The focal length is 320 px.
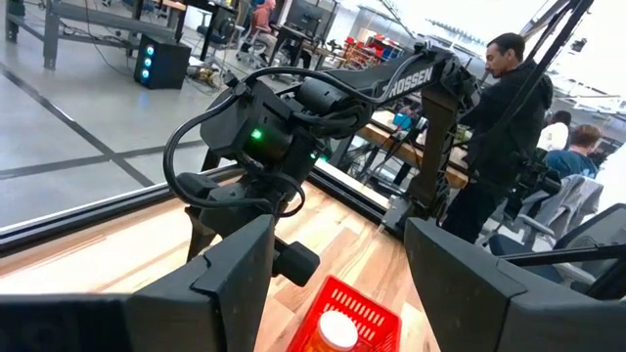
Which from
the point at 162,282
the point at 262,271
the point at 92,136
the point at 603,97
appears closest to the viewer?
the point at 162,282

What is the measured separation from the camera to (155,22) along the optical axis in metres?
3.78

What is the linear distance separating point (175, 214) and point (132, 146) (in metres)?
2.08

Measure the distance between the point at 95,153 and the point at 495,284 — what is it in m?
2.44

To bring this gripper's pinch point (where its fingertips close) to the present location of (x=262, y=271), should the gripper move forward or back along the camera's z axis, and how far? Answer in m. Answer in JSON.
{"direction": "back", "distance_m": 0.021}

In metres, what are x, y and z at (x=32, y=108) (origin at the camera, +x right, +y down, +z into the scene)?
(-1.949, -0.489, 2.166)

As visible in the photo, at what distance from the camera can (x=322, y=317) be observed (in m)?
0.35

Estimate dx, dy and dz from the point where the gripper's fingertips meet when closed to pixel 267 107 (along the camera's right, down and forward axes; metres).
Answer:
(-0.054, -0.085, 0.183)

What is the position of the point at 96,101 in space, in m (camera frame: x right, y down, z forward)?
(-1.834, -0.652, 2.632)

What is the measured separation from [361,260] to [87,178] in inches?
71.90

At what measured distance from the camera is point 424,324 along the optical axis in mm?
517

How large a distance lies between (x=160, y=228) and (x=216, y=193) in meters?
0.18

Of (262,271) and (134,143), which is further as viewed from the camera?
(134,143)

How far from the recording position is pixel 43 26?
305.2cm

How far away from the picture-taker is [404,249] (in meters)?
0.71

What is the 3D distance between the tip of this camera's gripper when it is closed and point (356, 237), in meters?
0.58

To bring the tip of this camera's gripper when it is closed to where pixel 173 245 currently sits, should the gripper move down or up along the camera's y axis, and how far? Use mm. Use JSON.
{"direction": "down", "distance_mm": 75}

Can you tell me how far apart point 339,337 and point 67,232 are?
13.94 inches

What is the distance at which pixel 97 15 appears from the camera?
10.004ft

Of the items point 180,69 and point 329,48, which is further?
point 329,48

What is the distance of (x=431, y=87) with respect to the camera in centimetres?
49.0

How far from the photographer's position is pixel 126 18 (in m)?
3.26

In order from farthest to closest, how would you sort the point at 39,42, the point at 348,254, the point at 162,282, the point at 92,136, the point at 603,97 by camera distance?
1. the point at 603,97
2. the point at 39,42
3. the point at 92,136
4. the point at 348,254
5. the point at 162,282

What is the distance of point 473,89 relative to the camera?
0.47m

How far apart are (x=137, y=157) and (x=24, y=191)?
68.7 centimetres

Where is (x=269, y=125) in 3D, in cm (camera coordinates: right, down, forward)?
(-4.1, -4.9, 28.9)

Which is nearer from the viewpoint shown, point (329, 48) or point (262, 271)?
point (262, 271)
